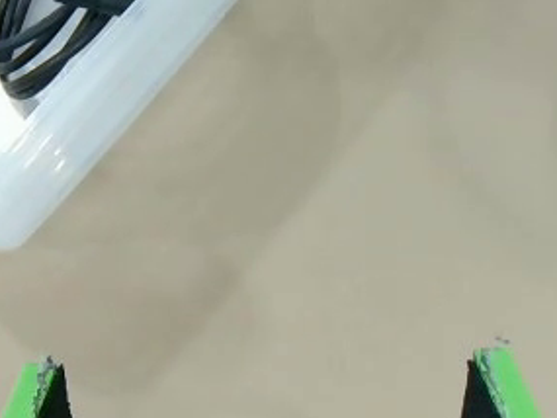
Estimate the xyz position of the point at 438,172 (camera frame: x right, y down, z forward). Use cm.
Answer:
(9.2, -2.1, 40.0)

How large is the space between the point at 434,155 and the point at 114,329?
207mm

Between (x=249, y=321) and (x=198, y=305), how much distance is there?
0.097 ft

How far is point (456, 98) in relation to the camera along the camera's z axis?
1.345 ft

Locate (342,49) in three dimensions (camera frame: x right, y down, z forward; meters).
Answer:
(0.039, -0.096, 0.420)

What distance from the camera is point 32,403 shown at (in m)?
0.12

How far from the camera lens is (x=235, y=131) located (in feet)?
1.34

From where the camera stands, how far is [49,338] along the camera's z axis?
15.16 inches

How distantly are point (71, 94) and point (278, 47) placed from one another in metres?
0.16

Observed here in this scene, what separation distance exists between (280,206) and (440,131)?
0.10 metres

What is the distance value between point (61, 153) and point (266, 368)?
157mm

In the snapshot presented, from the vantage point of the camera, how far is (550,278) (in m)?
0.38

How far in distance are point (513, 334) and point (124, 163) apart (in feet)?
0.80

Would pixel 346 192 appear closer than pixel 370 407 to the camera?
No

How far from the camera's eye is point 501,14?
422 mm

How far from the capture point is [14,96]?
14.51 inches

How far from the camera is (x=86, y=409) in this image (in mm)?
375

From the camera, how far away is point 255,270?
1.280 ft

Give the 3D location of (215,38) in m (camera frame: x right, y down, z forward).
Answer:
(-0.038, -0.105, 0.424)
